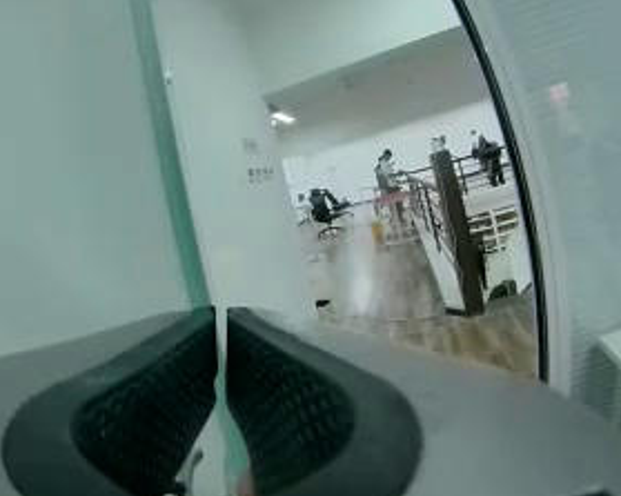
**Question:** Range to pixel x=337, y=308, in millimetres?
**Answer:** 3487 mm.

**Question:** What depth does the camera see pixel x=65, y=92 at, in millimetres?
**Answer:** 560 mm.

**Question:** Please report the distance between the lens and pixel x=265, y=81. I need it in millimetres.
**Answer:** 2552 mm.

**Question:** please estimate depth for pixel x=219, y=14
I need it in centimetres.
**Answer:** 204.5 cm.

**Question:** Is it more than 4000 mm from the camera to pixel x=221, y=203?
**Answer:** No.

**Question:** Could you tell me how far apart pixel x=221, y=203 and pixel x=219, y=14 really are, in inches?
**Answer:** 61.4 in.

